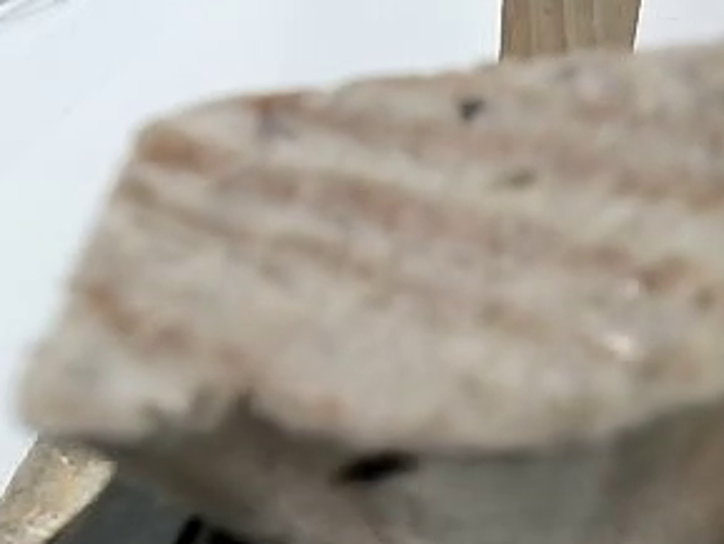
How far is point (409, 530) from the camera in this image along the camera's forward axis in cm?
5.8

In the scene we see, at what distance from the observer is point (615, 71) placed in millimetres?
54

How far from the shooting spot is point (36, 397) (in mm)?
52

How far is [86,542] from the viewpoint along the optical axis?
0.213 ft

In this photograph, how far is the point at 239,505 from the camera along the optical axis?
0.059 meters
